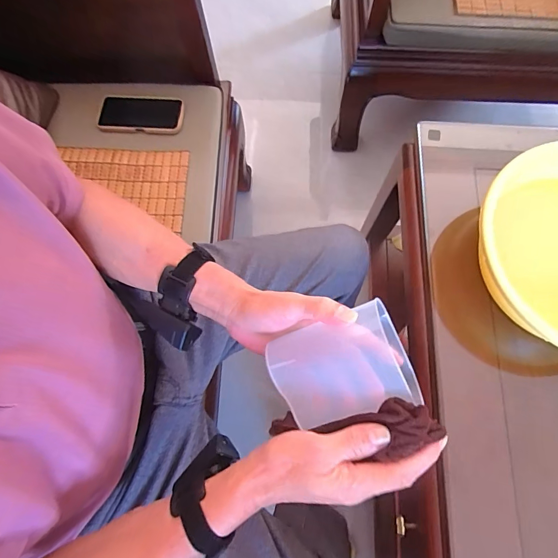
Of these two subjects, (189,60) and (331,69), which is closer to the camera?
(189,60)

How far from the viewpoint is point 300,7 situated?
1.361 meters

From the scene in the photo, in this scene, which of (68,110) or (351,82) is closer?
(68,110)

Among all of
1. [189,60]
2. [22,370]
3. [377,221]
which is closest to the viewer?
[22,370]

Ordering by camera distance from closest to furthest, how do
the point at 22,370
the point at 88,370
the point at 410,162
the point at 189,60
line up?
the point at 22,370, the point at 88,370, the point at 410,162, the point at 189,60

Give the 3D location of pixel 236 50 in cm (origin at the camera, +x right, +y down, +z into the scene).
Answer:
(-14.7, -78.5, 130.7)

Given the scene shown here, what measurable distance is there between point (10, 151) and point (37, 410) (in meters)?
0.214

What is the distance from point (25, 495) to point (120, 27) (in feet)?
2.509

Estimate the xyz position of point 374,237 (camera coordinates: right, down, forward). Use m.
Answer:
(0.233, -0.102, 0.930)

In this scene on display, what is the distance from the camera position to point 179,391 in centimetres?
48.2

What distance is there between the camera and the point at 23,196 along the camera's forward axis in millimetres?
299

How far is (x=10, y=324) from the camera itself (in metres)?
0.263

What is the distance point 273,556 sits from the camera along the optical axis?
47.1 cm

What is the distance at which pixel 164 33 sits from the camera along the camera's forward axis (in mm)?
710

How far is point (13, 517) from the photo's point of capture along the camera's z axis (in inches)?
10.86

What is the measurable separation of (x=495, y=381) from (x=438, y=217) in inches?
10.84

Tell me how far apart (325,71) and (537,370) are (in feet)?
3.501

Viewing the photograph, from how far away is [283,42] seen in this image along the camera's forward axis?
4.204ft

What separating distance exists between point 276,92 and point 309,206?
42.0 centimetres

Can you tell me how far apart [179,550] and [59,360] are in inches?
7.22

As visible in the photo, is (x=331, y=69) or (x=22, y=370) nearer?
(x=22, y=370)

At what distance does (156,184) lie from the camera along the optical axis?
0.702m

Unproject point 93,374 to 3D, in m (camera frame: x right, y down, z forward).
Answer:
(-0.167, 0.086, 0.344)
